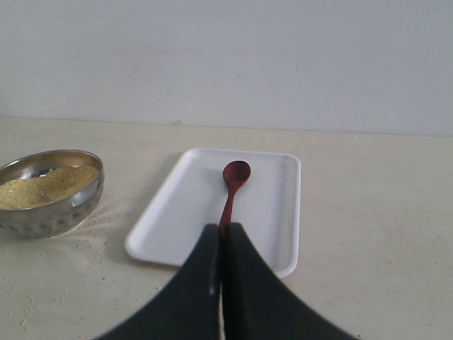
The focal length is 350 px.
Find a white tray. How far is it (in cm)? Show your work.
Position in the image: (189, 201)
Edges: (151, 201), (299, 217)
Apparent span = sqrt((299 - 151)**2 + (217 - 201)**2) = 149 px
Actual span ~ 19.7 cm
Distance = focal length * actual span / apparent span = 350 * 19.7 / 149 = 46.3 cm
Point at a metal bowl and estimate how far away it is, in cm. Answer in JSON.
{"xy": [51, 219], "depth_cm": 38.8}
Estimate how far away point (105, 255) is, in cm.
40.1
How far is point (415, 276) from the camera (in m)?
0.365
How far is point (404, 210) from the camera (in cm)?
46.1
